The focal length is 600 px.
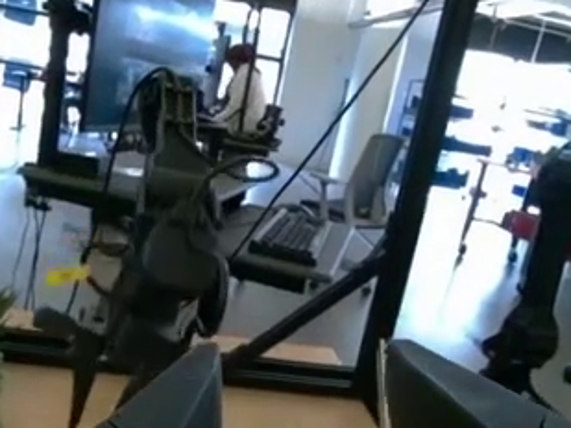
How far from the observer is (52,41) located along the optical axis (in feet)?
4.40

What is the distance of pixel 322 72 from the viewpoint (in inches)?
224.05

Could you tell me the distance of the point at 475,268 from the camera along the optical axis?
520.1 cm

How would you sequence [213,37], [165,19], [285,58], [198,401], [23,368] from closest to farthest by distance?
[198,401] → [23,368] → [165,19] → [213,37] → [285,58]

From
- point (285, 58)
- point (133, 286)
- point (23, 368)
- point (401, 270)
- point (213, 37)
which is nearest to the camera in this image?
point (133, 286)

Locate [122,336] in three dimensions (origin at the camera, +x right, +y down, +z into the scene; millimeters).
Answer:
(-142, 107, 509)

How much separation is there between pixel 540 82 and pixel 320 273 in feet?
16.29

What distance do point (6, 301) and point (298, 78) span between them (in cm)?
509.6

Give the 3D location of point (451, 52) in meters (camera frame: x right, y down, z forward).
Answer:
(0.212, -0.207, 0.801)

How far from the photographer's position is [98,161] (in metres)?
1.41

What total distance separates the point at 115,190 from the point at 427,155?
2.656 ft

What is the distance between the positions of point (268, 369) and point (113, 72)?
0.80 meters

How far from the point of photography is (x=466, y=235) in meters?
5.26

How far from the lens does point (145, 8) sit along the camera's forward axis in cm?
143.7

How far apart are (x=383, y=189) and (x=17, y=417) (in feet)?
11.12

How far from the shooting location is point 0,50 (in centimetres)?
512.4

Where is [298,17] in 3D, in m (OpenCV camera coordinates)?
(0.105, -1.782, 5.594)

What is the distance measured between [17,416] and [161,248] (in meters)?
0.35

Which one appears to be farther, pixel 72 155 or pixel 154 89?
pixel 72 155

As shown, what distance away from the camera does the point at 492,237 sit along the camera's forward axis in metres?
5.41

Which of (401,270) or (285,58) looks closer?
(401,270)

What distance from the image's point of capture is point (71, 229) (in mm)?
3662

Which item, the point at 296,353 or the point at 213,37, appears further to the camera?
the point at 213,37
